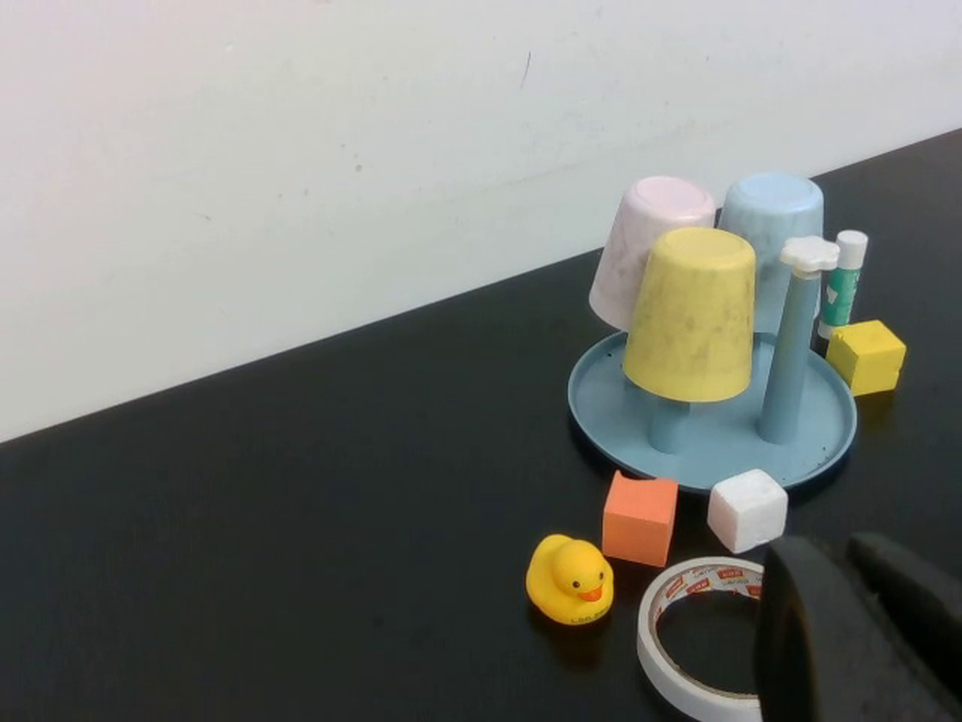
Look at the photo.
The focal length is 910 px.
How wide is the yellow cup @ (689, 337) from the gripper's point of view?
A) 68 mm
B) 30 mm
C) 103 mm
D) 45 mm
A)
ok so the yellow cup @ (689, 337) and the light blue cup stand @ (789, 427), which one is further away from the camera in this shot
A) the light blue cup stand
B) the yellow cup
A)
Can u tell how long the yellow cup @ (689, 337) is
A) 57 mm
B) 32 mm
C) 102 mm
C)
